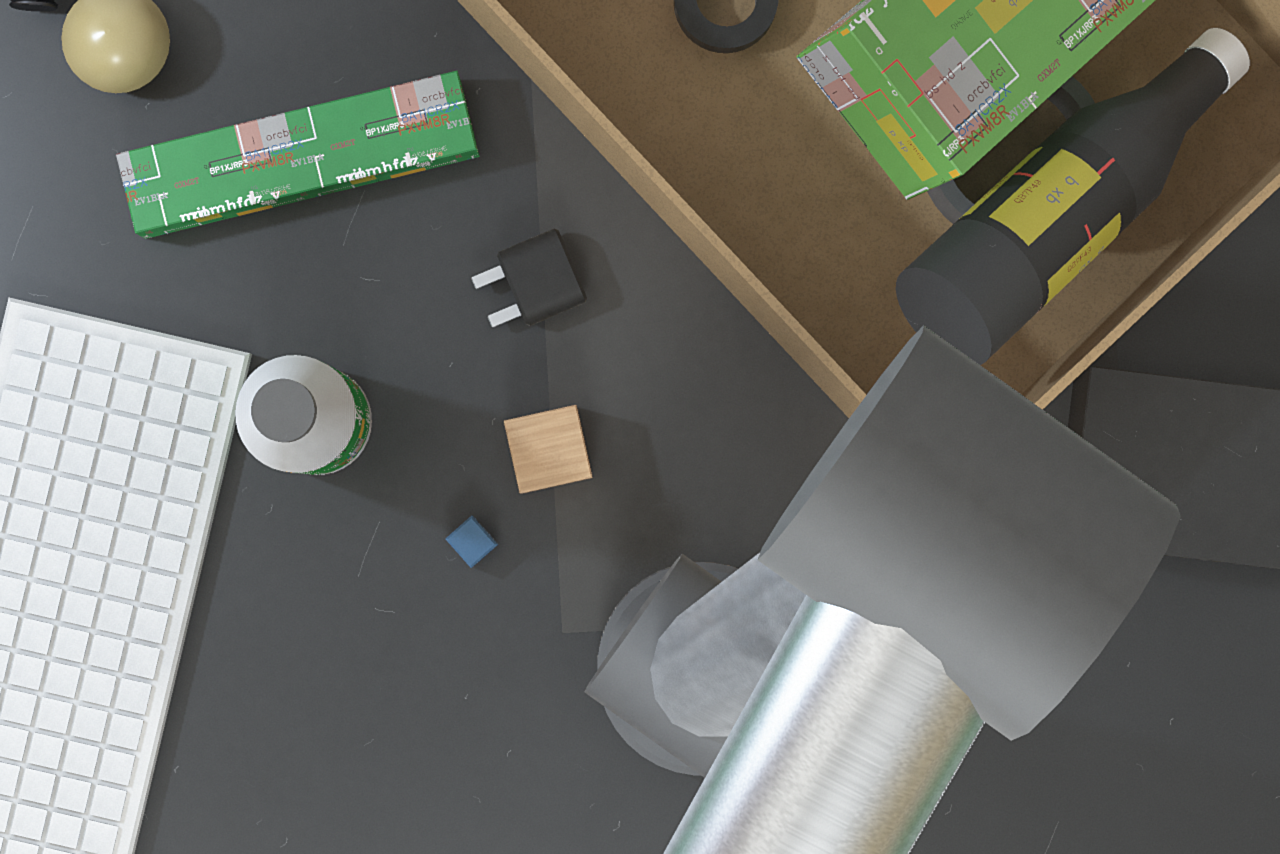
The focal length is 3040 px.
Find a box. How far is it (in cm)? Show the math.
Location: (297, 155)
Edges: (127, 197), (468, 113)
Span in the image = √((468 − 127)² + (197 − 113)²) = 351 px
Real span ≈ 18.2 cm
Distance from the camera = focal length × real span / span in the image = 3040 × 18.2 / 351 = 157.6 cm
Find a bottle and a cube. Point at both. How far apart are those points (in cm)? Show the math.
Bottle: at (303, 416), depth ≈ 143.4 cm
Cube: at (548, 449), depth ≈ 157.2 cm
Gap in the image plane ≈ 11.3 cm
Depth gap = 157.2 − 143.4 = 13.8 cm
Distance = √(gap in the image plane² + depth gap²) = √(11.3² + 13.8²) = 17.8 cm
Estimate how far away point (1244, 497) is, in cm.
156.0
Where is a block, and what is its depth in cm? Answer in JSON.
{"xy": [471, 541], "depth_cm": 159.0}
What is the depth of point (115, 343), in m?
1.593
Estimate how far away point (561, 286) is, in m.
1.589
